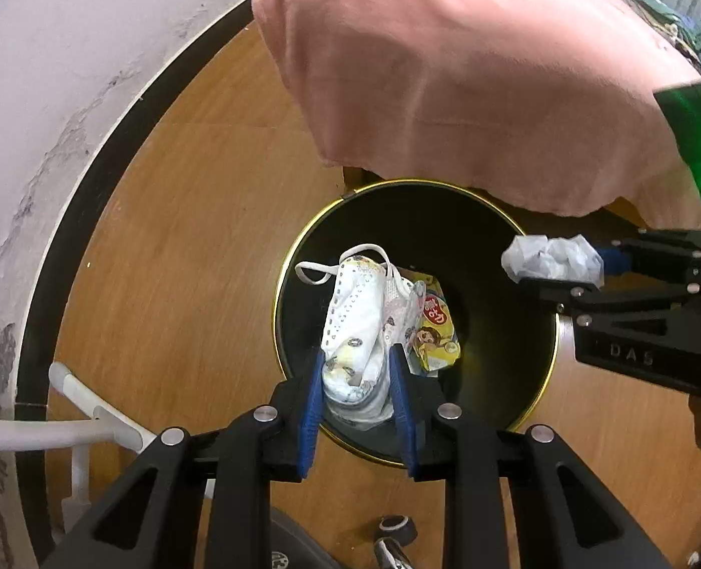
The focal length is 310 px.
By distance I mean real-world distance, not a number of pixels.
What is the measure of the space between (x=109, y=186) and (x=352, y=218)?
26.39 inches

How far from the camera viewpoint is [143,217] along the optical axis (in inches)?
21.24

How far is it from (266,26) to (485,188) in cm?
28.9

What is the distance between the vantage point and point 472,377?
0.382m

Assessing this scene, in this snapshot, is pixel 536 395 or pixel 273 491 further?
pixel 273 491

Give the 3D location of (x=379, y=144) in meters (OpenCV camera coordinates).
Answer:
(0.032, -0.153, 0.313)

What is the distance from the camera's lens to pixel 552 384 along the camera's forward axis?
0.439m

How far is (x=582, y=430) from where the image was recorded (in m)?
0.409

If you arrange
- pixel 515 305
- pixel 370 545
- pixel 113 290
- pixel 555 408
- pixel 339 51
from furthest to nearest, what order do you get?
pixel 113 290 > pixel 555 408 > pixel 370 545 > pixel 515 305 > pixel 339 51

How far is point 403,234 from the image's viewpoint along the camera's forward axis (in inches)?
13.64

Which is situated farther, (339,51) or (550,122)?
(339,51)

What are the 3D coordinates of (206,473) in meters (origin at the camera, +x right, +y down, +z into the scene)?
(-0.038, 0.049, 0.063)

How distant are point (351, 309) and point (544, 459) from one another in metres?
0.100

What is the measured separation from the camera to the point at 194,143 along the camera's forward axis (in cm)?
59.7

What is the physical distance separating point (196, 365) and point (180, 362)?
3.3cm

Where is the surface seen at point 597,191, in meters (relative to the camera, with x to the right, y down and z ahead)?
(0.260, -0.098, 0.236)

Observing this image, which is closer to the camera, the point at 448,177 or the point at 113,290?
the point at 448,177

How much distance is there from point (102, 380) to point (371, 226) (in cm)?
57.8

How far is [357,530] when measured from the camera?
1.241 feet

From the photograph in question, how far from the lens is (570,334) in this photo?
0.459 m

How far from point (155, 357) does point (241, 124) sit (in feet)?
1.725

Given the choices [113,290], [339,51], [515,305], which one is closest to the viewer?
[339,51]

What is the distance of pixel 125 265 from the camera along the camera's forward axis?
0.507m
